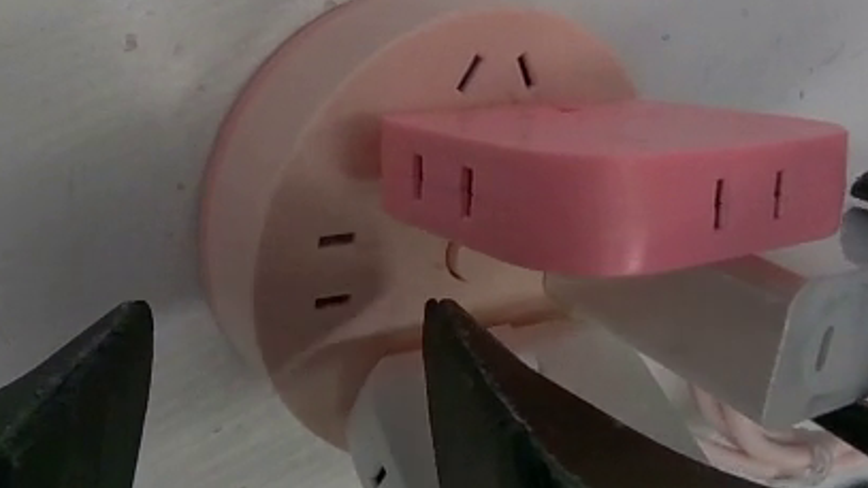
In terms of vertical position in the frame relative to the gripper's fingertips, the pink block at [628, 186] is further up.
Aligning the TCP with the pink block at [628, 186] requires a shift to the right.
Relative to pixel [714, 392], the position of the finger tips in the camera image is higher.
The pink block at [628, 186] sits 0.114 meters from the camera.
